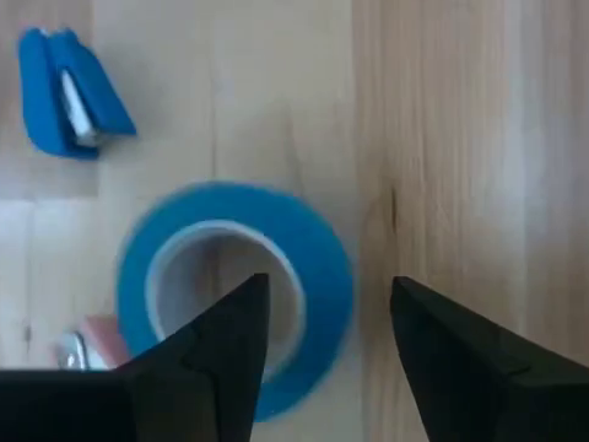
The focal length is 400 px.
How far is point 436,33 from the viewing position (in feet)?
0.36

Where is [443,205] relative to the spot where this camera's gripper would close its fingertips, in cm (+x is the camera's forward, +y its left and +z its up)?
(0.0, -3.0, 2.3)

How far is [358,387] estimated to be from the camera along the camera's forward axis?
0.382 ft

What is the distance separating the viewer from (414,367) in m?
0.09

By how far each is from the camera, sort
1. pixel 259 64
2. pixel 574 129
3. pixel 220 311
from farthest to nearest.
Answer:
pixel 259 64 → pixel 574 129 → pixel 220 311

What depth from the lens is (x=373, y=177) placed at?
114 mm

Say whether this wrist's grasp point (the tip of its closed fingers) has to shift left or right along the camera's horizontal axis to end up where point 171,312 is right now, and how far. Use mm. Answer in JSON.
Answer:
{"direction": "left", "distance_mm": 47}

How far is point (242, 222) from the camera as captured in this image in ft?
0.34

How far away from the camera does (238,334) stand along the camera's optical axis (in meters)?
0.07

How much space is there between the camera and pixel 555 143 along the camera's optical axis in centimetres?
10.2

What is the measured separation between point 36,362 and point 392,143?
147 mm

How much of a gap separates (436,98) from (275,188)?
0.170 ft

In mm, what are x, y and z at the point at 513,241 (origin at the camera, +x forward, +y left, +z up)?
(105, -58, -5)

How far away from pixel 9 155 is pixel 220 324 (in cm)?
12.4

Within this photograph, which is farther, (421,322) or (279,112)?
(279,112)

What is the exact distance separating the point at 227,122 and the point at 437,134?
0.06 metres

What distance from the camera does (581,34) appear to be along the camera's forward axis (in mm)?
100

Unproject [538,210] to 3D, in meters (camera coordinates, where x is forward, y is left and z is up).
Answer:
(0.103, -0.063, 0.003)

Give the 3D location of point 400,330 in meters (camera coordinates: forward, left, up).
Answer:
(0.095, -0.025, -0.026)

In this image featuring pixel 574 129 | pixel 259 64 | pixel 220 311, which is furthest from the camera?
pixel 259 64

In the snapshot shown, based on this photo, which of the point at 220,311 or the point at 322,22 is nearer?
the point at 220,311

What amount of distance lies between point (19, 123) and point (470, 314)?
16.0cm

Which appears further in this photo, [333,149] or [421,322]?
[333,149]

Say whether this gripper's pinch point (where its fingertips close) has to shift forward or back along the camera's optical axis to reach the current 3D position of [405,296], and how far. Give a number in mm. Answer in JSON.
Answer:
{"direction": "back", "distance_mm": 18}

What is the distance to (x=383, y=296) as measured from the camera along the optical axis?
0.374ft

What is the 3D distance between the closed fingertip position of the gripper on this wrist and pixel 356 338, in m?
0.02
